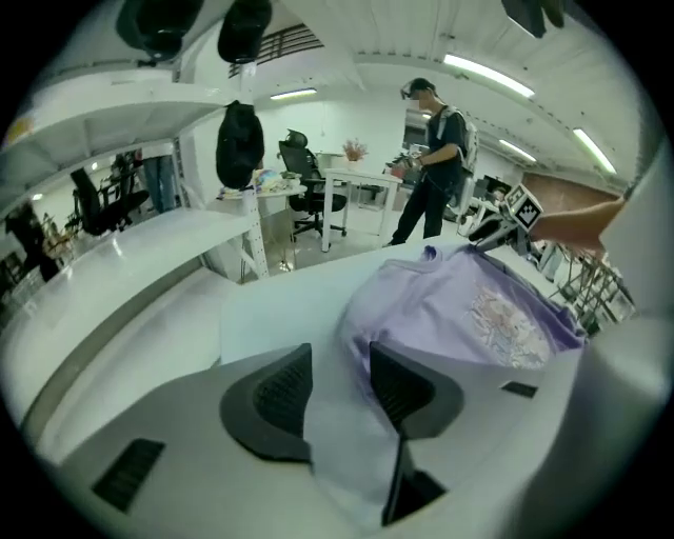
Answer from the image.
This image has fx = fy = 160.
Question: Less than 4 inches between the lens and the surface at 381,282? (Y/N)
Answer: N

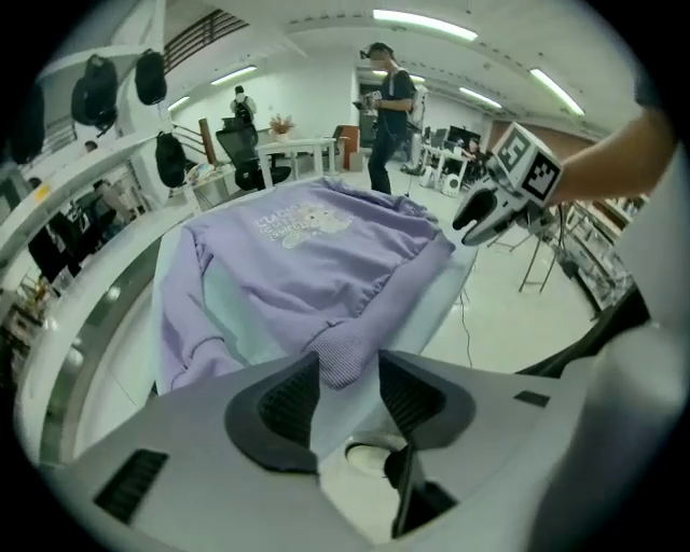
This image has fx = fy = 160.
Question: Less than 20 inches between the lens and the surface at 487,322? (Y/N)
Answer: N

